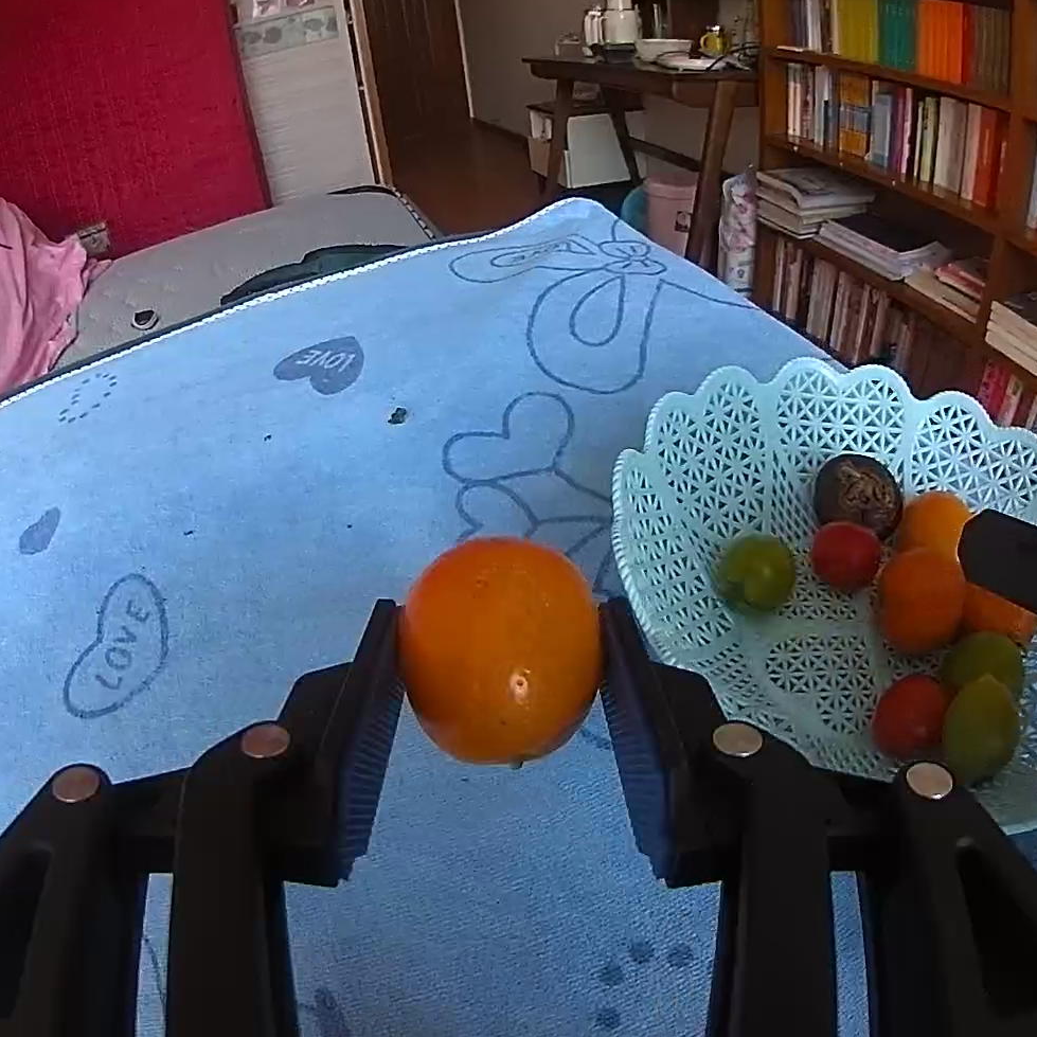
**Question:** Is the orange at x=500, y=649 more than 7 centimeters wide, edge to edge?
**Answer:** Nope

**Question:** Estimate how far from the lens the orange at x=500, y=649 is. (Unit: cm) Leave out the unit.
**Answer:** 9.9

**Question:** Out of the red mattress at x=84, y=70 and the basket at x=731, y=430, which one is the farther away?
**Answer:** red mattress

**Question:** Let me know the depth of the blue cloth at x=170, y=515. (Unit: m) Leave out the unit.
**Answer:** 0.320

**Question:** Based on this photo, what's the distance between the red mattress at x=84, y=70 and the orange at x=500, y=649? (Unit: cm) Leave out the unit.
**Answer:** 321.6

